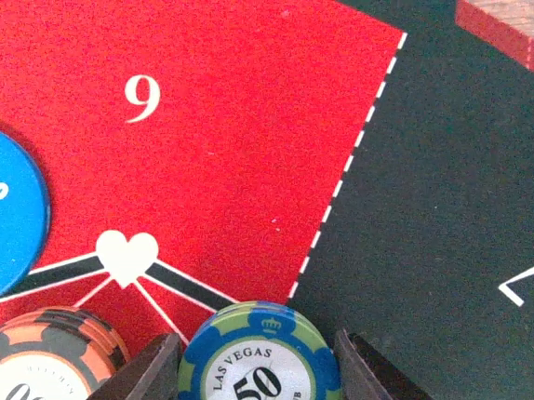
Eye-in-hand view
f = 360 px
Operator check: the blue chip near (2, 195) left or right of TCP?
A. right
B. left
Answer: B.
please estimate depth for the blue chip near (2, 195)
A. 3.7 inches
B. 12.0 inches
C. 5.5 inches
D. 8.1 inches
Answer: A.
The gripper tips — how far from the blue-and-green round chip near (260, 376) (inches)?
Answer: 0.3 inches
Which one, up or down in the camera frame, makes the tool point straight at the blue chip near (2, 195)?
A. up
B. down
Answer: A.
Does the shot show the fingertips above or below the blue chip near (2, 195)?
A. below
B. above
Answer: A.
